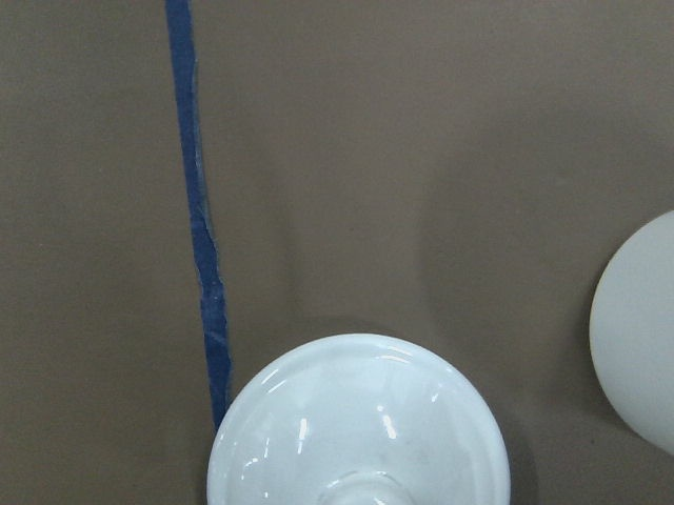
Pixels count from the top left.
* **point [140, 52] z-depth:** 0.188m.
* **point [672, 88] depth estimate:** 0.193m.
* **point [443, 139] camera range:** 0.191m.
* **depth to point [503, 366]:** 0.191m.
